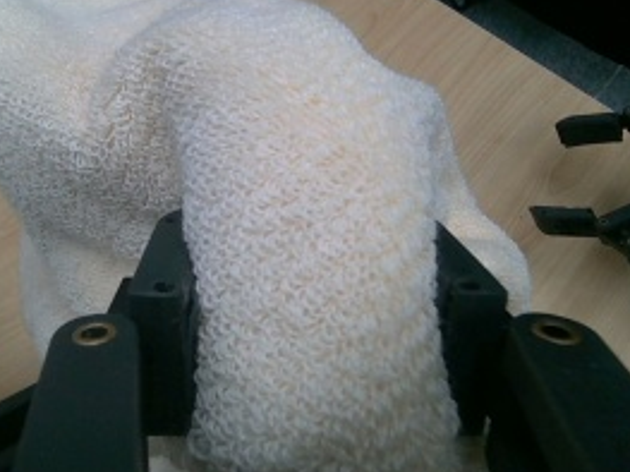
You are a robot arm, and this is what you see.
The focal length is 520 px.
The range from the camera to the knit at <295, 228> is 8cm.
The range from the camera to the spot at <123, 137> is 9cm.
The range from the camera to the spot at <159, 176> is 9cm.
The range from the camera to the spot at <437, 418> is 8cm.
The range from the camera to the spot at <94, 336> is 7cm.
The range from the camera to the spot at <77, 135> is 9cm.
